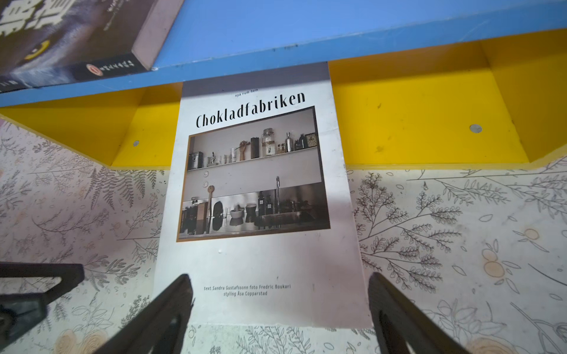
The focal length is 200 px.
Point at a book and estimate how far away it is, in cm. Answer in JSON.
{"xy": [258, 227], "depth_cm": 17.1}
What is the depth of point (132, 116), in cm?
32.1
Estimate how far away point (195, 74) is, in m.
0.12
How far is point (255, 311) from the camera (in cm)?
15.0
